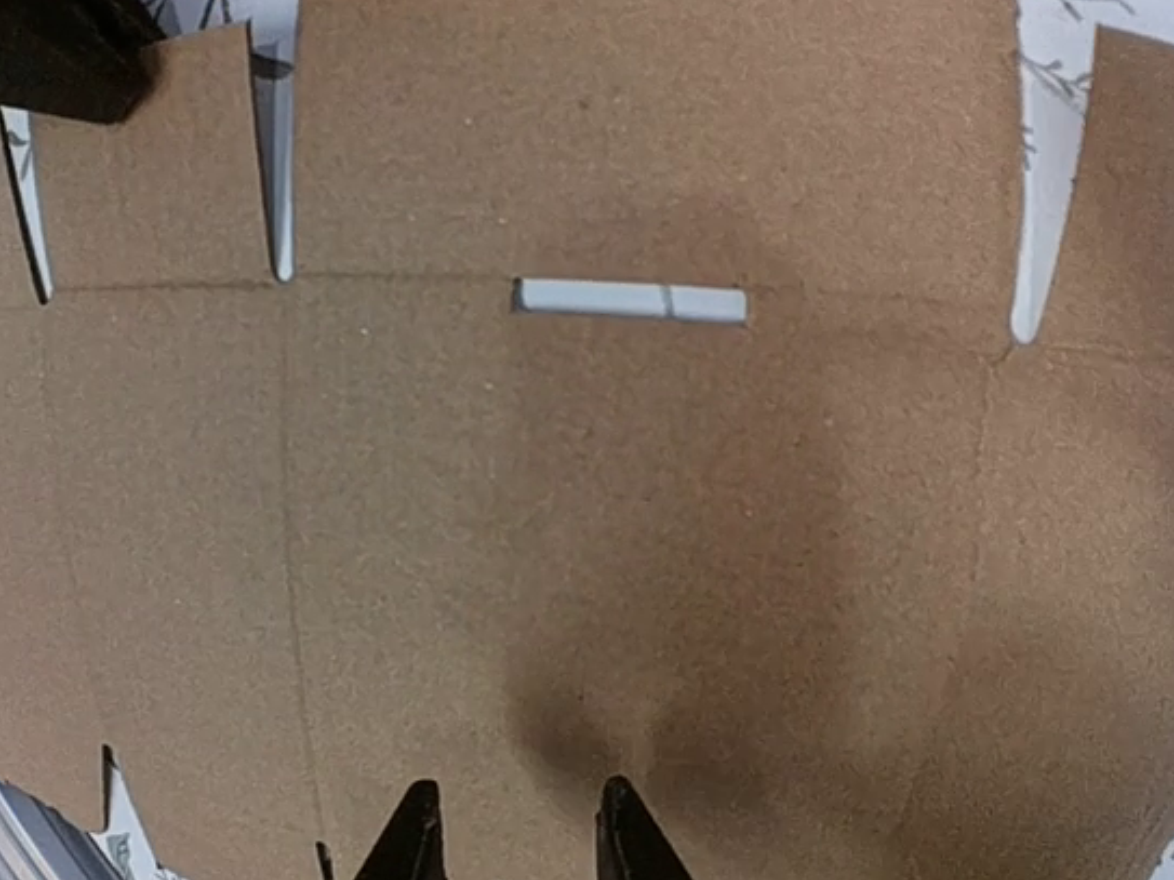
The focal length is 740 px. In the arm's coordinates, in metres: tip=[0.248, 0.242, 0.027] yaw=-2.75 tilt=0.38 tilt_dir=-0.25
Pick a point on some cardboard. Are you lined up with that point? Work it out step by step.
Cardboard: at (835, 565)
Where the gripper would land: (551, 739)
Gap right in the picture ≈ 0.039 m
Gap up in the picture ≈ 0.032 m
Picture right, in the arm's axes = (cos(yaw), sin(yaw)) = (cos(-2.75), sin(-2.75)) = (-0.924, -0.382)
Picture up, in the arm's axes = (-sin(yaw), cos(yaw)) = (0.382, -0.924)
Move = gap right * picture right + gap up * picture up = 0.039 * (-0.924, -0.382) + 0.032 * (0.382, -0.924) = (-0.024, -0.044) m
New position = tip + move = (0.248, 0.242) + (-0.024, -0.044) = (0.224, 0.198) m
Distance to move = sqrt((-0.024)^2 + (-0.044)^2) = 0.050 m
Lined up (within 0.02 m)? 0.050 >= 0.02, so no
